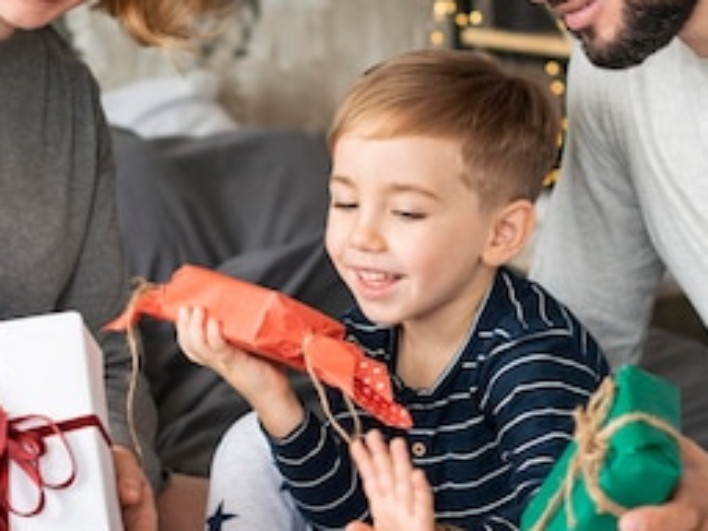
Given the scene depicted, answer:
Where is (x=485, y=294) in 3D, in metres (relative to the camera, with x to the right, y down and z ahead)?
(0.13, 0.03, 1.99)

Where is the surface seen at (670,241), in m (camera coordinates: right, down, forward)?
(0.30, -0.02, 2.00)

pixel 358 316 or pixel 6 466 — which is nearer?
pixel 6 466

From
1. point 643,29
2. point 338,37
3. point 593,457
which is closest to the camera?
point 593,457

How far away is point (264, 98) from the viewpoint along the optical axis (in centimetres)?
378

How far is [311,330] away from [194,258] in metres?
1.07

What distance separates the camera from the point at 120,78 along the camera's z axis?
11.7 feet

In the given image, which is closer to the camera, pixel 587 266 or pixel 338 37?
pixel 587 266

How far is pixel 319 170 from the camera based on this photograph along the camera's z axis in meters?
3.12

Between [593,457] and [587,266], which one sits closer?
[593,457]

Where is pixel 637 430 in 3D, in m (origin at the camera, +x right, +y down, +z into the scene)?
(0.20, 0.12, 1.46)

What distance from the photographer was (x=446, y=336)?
1.99 meters

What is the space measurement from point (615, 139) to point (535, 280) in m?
0.20

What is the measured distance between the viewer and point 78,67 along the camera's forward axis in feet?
7.16

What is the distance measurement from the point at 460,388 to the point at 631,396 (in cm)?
50

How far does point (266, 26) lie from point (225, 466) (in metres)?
1.80

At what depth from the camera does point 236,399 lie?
260cm

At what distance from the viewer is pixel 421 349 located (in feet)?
6.59

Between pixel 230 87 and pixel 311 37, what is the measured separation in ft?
0.58

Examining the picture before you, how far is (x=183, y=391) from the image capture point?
2.59 m

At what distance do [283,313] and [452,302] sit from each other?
0.23 metres

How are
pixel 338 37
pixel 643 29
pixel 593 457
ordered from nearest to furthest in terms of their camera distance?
pixel 593 457 → pixel 643 29 → pixel 338 37

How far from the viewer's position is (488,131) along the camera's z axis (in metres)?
1.96
